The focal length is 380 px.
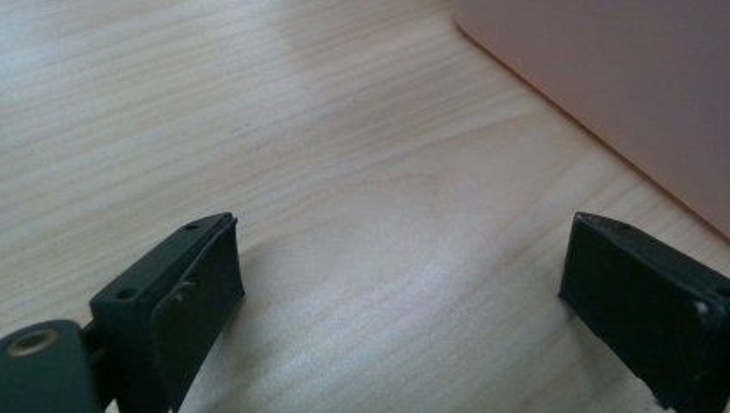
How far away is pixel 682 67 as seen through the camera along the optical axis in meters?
0.089

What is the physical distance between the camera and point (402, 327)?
9.6 centimetres

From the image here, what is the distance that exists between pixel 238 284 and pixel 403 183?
2.20 inches

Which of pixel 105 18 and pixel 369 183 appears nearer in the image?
pixel 369 183

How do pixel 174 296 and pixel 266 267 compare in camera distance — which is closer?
pixel 174 296

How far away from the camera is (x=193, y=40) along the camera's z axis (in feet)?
0.477

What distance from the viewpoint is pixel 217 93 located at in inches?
5.21

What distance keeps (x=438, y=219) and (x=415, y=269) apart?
0.67 inches

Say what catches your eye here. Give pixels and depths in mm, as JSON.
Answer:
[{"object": "box wall", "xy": [622, 78], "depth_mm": 102}]

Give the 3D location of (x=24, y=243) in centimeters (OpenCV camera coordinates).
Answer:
(-9.6, 1.0, 10.5)

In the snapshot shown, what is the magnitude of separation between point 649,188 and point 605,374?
0.197ft

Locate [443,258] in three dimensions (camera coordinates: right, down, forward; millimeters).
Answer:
(22, 15, 104)

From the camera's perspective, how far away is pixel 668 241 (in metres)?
0.107

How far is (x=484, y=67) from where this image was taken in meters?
0.139

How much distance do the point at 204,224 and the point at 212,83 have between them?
0.250 feet

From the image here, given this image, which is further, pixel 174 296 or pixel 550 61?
pixel 550 61

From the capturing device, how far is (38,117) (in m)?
0.127

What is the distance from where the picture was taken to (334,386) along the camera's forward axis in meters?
0.089
